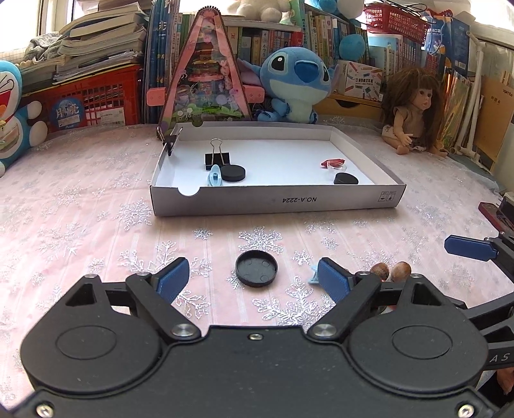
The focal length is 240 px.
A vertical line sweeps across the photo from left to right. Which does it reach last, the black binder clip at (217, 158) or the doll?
the doll
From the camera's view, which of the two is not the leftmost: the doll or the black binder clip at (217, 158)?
the doll
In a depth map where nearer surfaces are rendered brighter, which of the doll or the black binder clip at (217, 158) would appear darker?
the doll
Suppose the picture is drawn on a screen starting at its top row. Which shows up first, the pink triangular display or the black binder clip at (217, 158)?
the pink triangular display
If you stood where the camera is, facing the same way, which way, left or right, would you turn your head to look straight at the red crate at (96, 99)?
left
